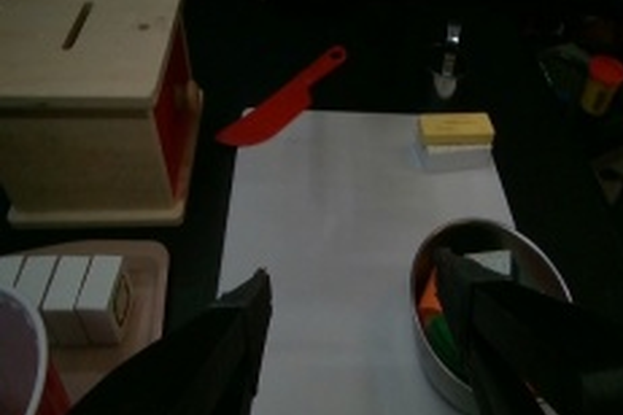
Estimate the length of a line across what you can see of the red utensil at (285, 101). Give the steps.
Real size ≈ 3.3 cm
Opposite edges: (277, 90), (295, 114)
Size in the image = √((295 - 277)² + (114 - 90)²) = 30 px
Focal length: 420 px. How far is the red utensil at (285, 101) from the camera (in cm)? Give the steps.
Depth = focal length · real size / size in the image = 420 · 3.3 / 30 = 46.2 cm
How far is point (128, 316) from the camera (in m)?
0.32
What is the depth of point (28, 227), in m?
0.36
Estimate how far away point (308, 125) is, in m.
0.46
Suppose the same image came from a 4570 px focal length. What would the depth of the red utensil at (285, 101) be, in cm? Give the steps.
Depth = focal length · real size / size in the image = 4570 · 3.3 / 30 = 502.7 cm
